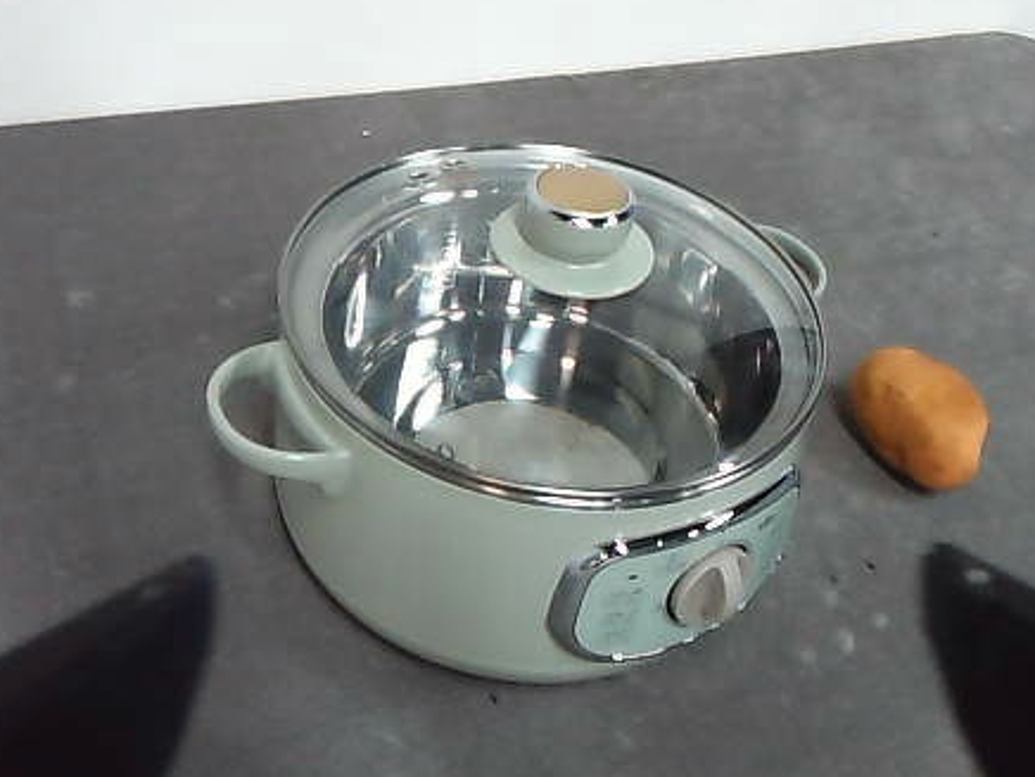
Looking at this image, is the potato narrow enough for a gripper whose fingers open to 50 mm? (yes/no)
no
Someone wants to drag the potato to the lid. Do they drag it right or left in the picture?
left
Determine whether the knob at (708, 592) must move left or right to become horizontally centred in the image.
left
To reach the lid, which vertical direction in the picture must the knob travel?
up
Toward the potato, does the knob need to move up or down in the image?
up
